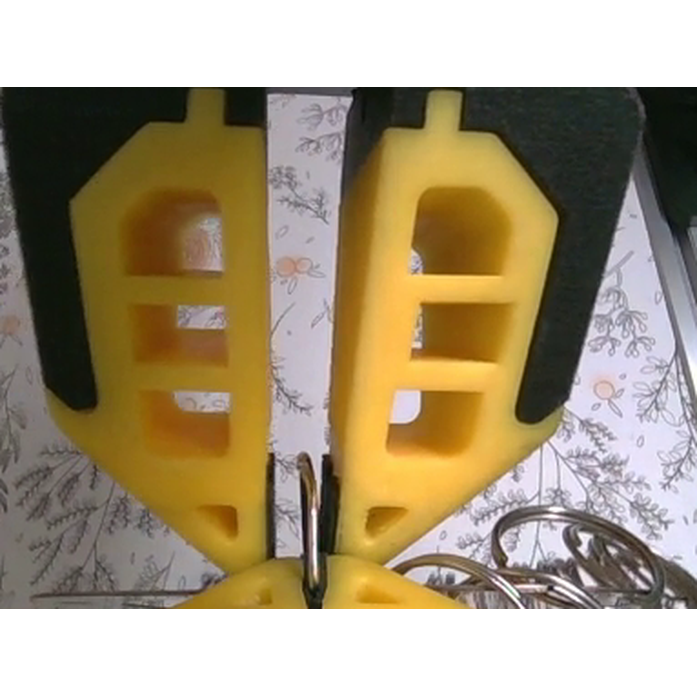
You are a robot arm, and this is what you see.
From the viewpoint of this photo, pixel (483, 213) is 78 mm away.
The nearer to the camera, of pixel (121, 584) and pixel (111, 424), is pixel (111, 424).
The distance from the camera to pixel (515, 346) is 82 mm.
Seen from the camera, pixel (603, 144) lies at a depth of 74 mm.
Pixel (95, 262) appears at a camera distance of 74 mm.
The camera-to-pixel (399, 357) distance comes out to 81 mm.
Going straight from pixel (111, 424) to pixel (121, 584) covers 270 mm.
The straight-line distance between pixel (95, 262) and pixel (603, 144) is 54 mm.
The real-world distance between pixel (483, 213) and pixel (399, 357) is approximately 18 mm.
